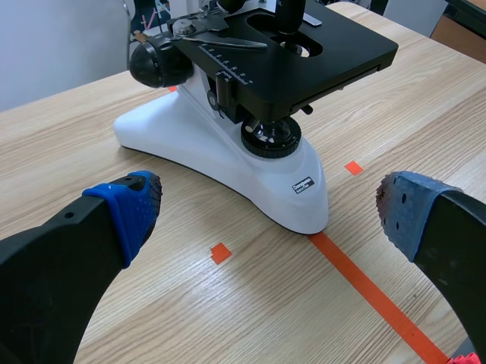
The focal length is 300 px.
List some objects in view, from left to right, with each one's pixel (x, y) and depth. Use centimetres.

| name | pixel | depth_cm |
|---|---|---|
| orange tape strip | [220, 253] | 32.5 |
| white and black microscope | [241, 70] | 21.0 |
| orange tape square | [353, 167] | 40.5 |
| orange tape strip | [397, 320] | 28.7 |

